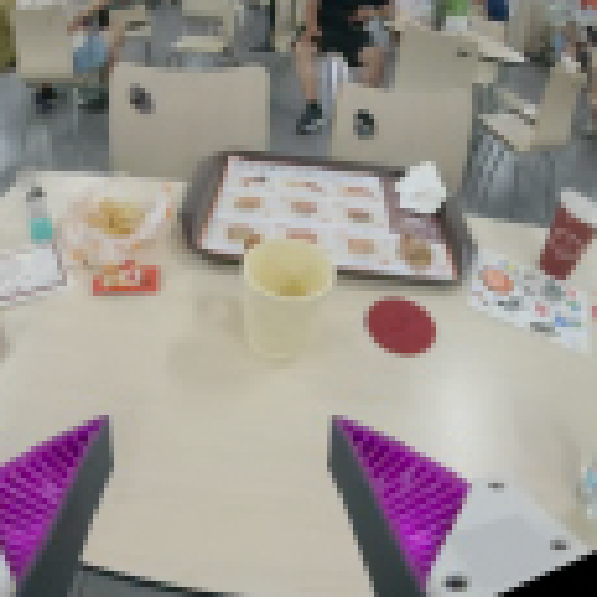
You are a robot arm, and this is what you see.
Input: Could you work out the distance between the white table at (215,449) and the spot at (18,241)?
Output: Looks like 42.3 centimeters.
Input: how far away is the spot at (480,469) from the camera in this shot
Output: I'd say 42.1 centimeters.
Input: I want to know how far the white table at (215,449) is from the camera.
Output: It's 40.7 centimeters away.
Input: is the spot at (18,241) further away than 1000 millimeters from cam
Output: no
